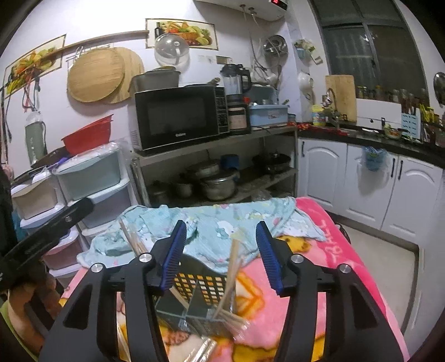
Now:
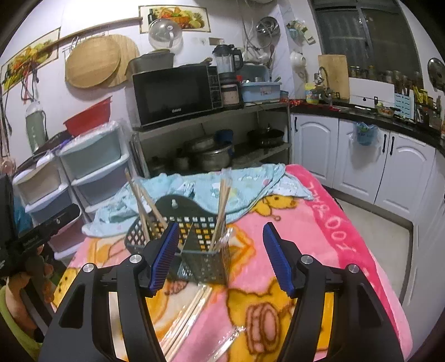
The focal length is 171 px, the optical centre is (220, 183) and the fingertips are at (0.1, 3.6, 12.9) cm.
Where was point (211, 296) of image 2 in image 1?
[215, 350]
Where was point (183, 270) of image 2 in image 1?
[185, 325]
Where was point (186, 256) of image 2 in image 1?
[190, 318]
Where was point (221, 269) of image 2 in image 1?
[225, 329]
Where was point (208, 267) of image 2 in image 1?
[213, 327]
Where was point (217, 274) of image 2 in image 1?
[222, 331]
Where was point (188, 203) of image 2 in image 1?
[191, 261]
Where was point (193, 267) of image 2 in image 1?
[196, 325]
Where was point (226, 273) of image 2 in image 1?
[233, 331]
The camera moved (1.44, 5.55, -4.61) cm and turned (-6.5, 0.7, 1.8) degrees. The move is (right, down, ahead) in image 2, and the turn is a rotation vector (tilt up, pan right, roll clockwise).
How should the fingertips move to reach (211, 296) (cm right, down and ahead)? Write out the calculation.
In image 1: (215, 350)
Lens distortion: too large to triangulate
Depth ≈ 26.0 cm
Right of the camera ≈ -1.7 cm
Down from the camera ≈ 20.5 cm
From the fingertips = (right, down, depth) - fingertips = (-1.7, 20.5, 26.0) - (0.1, 3.6, 12.9) = (-1.8, 16.9, 13.1) cm
Is that point where the fingertips would close? no
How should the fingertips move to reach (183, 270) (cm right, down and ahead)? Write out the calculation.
In image 1: (185, 325)
Lens distortion: too large to triangulate
Depth ≈ 28.1 cm
Right of the camera ≈ -6.9 cm
Down from the camera ≈ 16.2 cm
From the fingertips = (right, down, depth) - fingertips = (-6.9, 16.2, 28.1) - (0.1, 3.6, 12.9) = (-7.0, 12.6, 15.2) cm
Is that point where the fingertips would close? no
